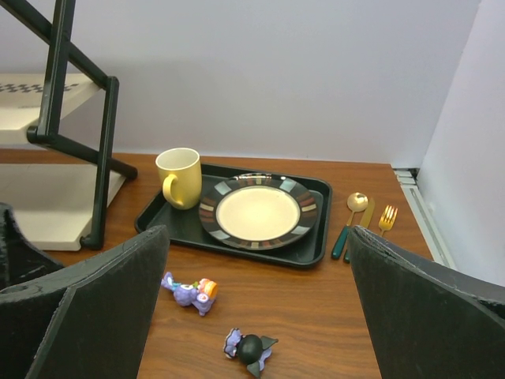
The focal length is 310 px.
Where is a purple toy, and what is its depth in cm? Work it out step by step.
Location: (253, 349)
Edges: (225, 338), (266, 358)
Span in the image = √((266 - 225)² + (358 - 338)²) = 46 px
Physical span ≈ 5.4 cm
Depth = focal length × physical span / span in the image = 310 × 5.4 / 46 = 36.4 cm
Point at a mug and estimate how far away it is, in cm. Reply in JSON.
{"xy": [179, 169], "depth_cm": 54.6}
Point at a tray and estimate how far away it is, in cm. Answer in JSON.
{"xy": [304, 253], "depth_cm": 52.4}
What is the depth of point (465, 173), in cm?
56.3
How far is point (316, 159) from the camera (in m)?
0.767
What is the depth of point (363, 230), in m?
0.133
